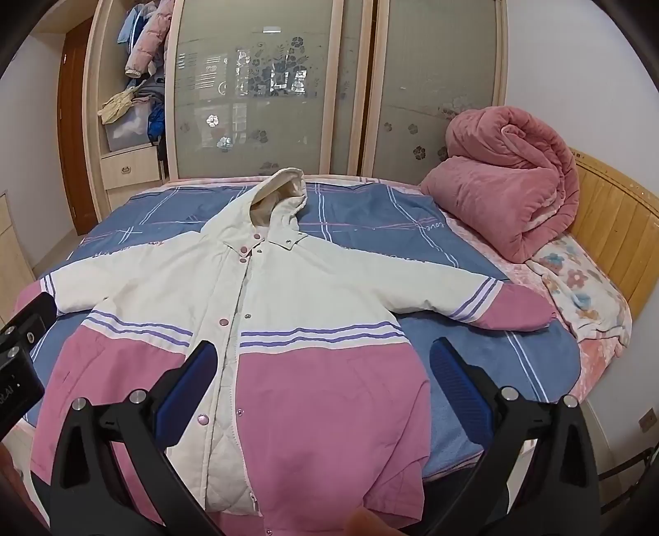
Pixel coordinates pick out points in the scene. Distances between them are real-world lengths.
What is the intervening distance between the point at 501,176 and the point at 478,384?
0.893m

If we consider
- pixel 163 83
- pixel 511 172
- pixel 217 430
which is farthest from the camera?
pixel 163 83

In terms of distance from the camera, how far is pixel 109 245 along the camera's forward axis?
21.24 inches

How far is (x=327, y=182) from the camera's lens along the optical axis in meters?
1.087

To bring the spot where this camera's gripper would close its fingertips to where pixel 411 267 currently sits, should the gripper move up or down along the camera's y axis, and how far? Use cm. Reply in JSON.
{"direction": "up", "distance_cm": 4.0}

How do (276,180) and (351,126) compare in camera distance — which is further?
(351,126)

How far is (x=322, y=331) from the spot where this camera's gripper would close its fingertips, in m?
0.254

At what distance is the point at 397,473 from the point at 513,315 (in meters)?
0.373

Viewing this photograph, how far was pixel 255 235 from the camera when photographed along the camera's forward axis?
583mm

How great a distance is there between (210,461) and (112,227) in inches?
32.38

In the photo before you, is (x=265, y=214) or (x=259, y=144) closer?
(x=265, y=214)

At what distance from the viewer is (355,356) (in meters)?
0.334

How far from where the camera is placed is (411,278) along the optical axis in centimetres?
47.9

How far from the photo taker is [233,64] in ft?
2.725

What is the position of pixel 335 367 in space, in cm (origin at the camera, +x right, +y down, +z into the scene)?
(1.4, 12.9, 31.9)

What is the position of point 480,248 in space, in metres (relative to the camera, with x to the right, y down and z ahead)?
(0.516, -0.071, 0.734)

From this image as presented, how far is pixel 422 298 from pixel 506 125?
747 mm

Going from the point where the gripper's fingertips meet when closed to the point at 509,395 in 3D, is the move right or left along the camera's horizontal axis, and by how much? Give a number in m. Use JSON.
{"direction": "right", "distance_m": 0.060}

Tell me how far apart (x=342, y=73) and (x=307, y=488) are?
55.03 inches

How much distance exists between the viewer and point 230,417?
0.878 ft

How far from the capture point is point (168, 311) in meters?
0.362

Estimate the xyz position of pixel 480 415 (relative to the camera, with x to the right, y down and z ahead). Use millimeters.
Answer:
(51, 48, 62)

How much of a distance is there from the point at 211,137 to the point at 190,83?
0.324 meters

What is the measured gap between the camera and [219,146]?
1.063 meters

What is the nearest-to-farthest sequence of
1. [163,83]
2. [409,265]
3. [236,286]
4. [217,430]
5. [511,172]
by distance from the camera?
[217,430]
[236,286]
[409,265]
[511,172]
[163,83]

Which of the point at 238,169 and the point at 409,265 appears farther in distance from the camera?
the point at 238,169

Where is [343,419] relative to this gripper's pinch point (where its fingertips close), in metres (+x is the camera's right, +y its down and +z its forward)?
(0.020, 0.137, 0.130)
